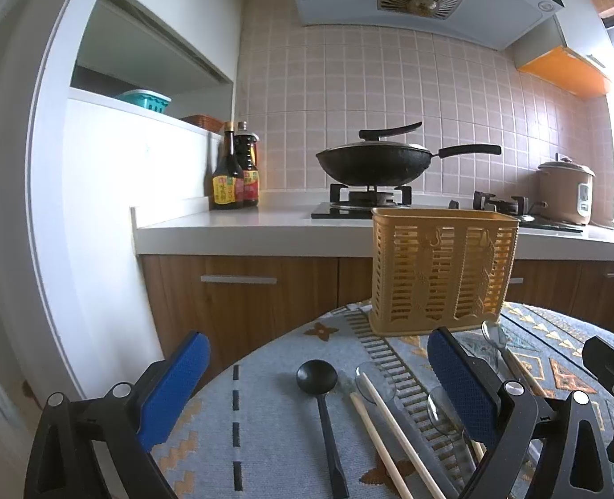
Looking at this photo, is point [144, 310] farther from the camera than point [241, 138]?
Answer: no
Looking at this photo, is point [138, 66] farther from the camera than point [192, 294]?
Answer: yes
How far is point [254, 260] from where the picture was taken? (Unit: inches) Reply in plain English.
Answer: I'd estimate 18.1in.
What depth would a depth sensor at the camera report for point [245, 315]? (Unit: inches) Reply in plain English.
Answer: Depth: 19.3in.
